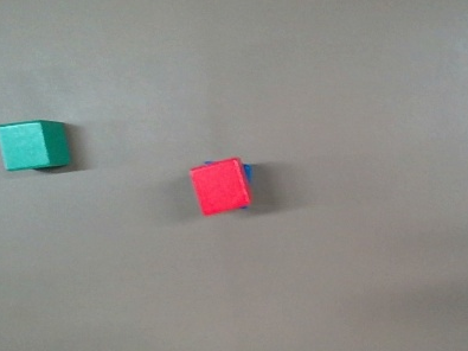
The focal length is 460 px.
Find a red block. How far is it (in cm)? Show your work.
Location: (222, 185)
Edges: (197, 193), (245, 179)
Size in the image = sqrt((245 - 197)**2 + (193 - 179)**2) = 50 px
Physical size ~ 5.1 cm
Depth = focal length * physical size / size in the image = 460 * 5.1 / 50 = 46.9 cm
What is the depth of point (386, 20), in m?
0.523
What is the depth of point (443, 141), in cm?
55.0
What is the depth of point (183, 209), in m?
0.555
